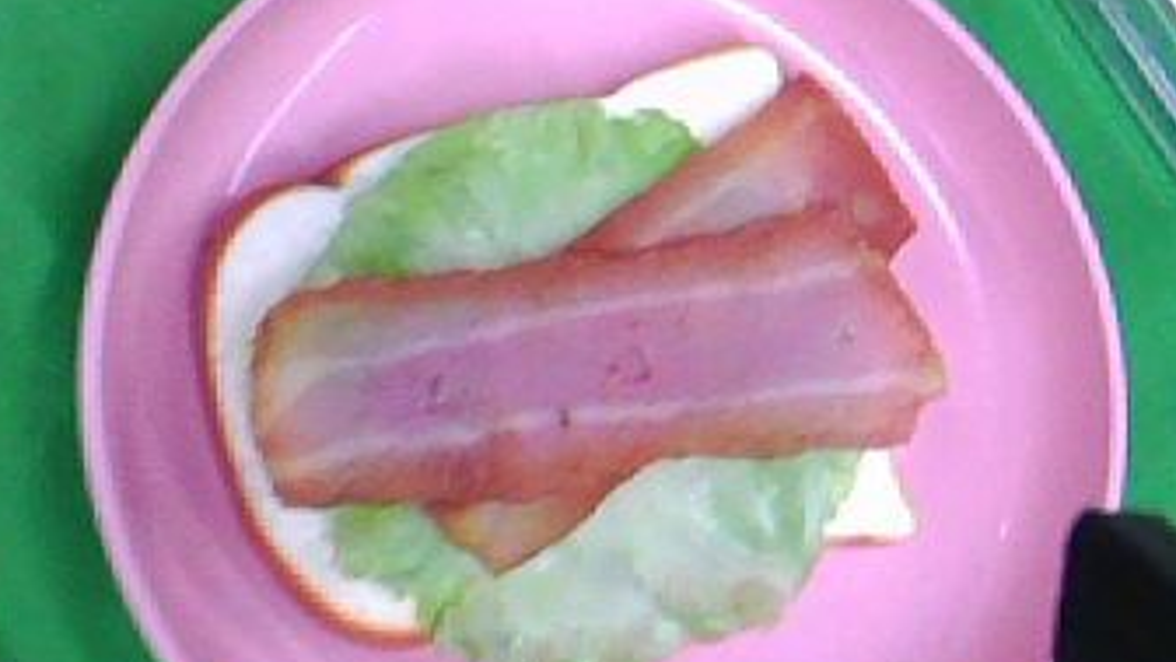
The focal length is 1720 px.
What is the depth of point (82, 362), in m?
0.317
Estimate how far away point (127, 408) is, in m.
0.325
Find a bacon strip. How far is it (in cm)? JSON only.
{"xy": [768, 338], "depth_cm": 33.8}
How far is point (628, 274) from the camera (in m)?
0.335
